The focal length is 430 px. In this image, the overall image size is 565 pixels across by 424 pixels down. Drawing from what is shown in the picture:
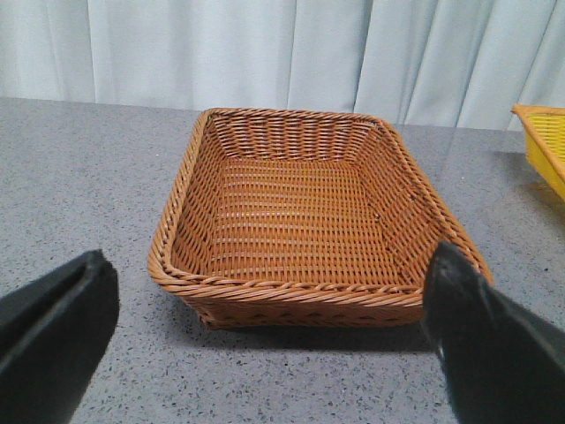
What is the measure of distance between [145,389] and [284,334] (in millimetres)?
103

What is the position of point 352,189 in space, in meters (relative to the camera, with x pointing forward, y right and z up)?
(0.509, 0.082, 0.003)

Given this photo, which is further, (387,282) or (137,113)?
(137,113)

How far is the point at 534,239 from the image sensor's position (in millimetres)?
471

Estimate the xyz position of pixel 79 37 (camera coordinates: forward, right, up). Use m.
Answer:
(0.661, -0.308, 0.234)

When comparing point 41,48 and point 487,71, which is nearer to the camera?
point 41,48

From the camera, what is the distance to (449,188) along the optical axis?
1.829 ft

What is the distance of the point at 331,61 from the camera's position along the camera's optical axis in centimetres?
69.6

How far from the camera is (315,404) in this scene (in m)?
0.28

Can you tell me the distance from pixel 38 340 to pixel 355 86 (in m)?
0.70

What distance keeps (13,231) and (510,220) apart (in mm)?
522

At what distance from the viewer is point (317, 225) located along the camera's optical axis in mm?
440

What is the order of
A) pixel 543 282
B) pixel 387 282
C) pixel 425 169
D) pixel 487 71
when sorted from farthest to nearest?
pixel 487 71 > pixel 425 169 > pixel 543 282 > pixel 387 282

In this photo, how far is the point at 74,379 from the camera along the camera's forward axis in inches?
3.20

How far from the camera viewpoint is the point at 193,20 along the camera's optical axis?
0.66m

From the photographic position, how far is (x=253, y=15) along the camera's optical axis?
2.170 ft

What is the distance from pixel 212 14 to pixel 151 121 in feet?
0.61

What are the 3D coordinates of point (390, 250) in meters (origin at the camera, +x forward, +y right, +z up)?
(0.410, 0.101, -0.055)

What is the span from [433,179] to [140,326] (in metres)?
0.41

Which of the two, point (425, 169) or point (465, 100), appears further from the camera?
point (465, 100)

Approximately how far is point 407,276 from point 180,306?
19.1cm

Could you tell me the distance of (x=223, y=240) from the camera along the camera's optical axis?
15.86 inches

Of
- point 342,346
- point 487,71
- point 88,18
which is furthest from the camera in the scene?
point 487,71
